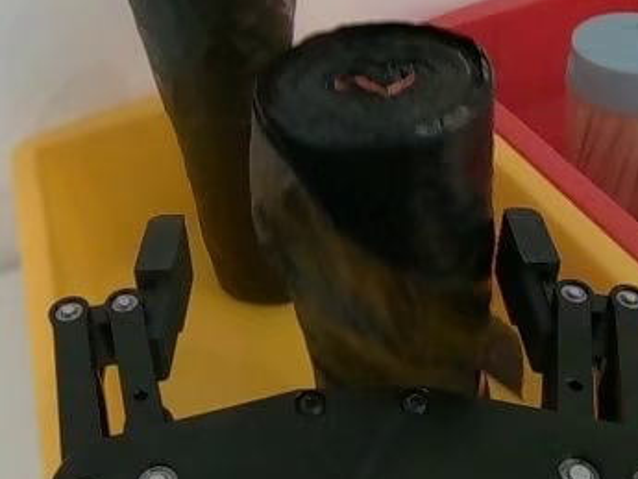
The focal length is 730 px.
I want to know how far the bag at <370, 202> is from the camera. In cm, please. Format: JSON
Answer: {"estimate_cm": 13.2}
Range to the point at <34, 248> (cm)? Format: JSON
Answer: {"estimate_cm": 25.9}
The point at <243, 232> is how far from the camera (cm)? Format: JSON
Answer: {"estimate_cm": 29.5}
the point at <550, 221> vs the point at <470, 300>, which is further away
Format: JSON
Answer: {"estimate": "point at <550, 221>"}
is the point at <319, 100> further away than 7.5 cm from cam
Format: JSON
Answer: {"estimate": true}
